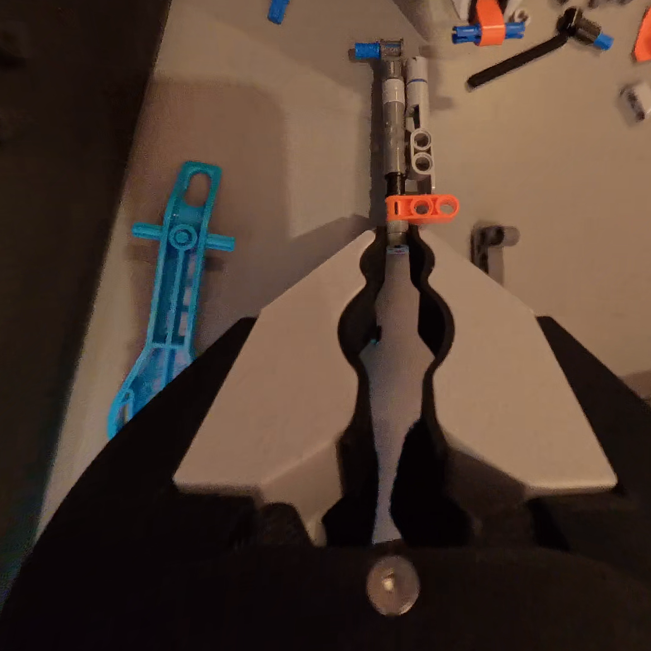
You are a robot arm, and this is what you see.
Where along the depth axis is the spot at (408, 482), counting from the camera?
17.1 centimeters.
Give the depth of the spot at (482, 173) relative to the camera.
16.2 centimeters.
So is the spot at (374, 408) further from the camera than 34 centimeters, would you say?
No.
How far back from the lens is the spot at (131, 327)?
15.4 centimeters.
